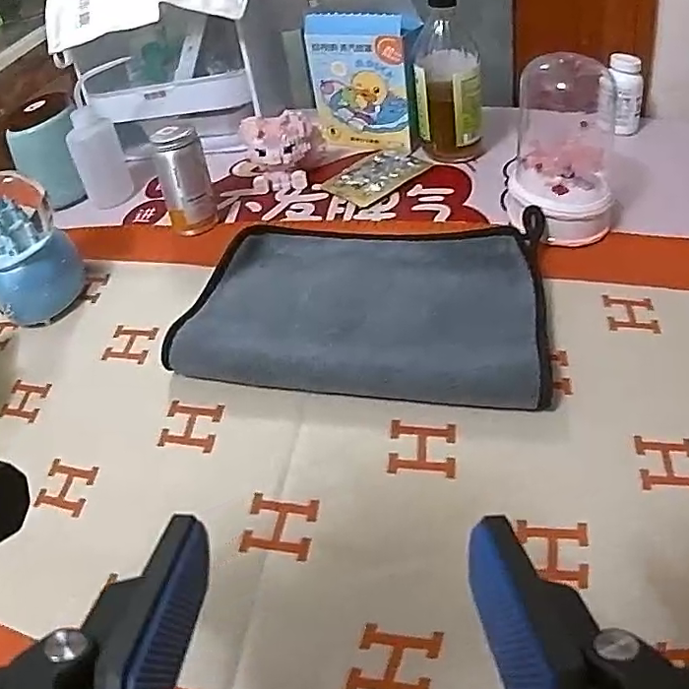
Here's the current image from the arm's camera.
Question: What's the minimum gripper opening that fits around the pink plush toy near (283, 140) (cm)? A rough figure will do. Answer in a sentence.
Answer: The pink plush toy near (283, 140) is approximately 7 centimeters in width.

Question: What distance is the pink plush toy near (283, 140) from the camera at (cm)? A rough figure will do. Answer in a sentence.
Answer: The pink plush toy near (283, 140) is at a depth of 62 centimeters.

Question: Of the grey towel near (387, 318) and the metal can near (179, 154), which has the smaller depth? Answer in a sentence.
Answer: Of the grey towel near (387, 318) and the metal can near (179, 154), the camera is closer to the grey towel.

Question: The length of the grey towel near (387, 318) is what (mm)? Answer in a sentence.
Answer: The span of the grey towel near (387, 318) along its longest direction is 293 millimeters.

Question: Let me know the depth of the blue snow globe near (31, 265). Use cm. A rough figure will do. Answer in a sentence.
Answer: From where the picture was taken, the blue snow globe near (31, 265) is about 52 centimeters away.

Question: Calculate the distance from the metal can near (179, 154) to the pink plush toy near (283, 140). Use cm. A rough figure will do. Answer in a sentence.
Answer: The distance from the metal can near (179, 154) to the pink plush toy near (283, 140) is 12 centimeters.

